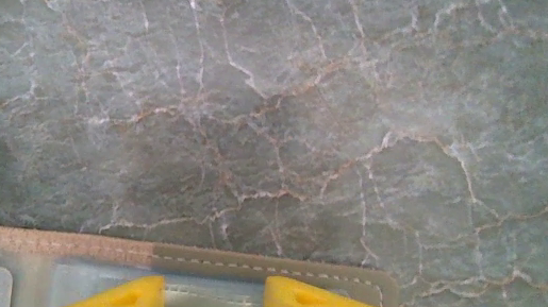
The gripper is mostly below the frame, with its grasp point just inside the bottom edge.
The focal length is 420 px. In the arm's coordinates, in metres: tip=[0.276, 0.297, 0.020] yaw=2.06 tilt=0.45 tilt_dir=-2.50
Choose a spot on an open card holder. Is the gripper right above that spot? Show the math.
Open card holder: pixel (324, 276)
Spot straight below the gripper: (219, 286)
Offset right in the picture ≈ 0.025 m
Offset up in the picture ≈ 0.002 m
Picture right, in the arm's axes = (cos(yaw), sin(yaw)) = (cos(2.06), sin(2.06)) = (-0.470, 0.883)
Picture up, in the arm's axes = (-sin(yaw), cos(yaw)) = (-0.883, -0.470)
Move = offset right · picture right + offset up · picture up = 0.025 · (-0.470, 0.883) + 0.002 · (-0.883, -0.470) = (-0.014, 0.021) m
Target = tip + move = (0.276, 0.297) + (-0.014, 0.021) = (0.262, 0.318) m
Length of the move = √((-0.014)² + 0.021²) = 0.025 m
Lined up (within 0.02 m)? 0.025 ≥ 0.02, so no
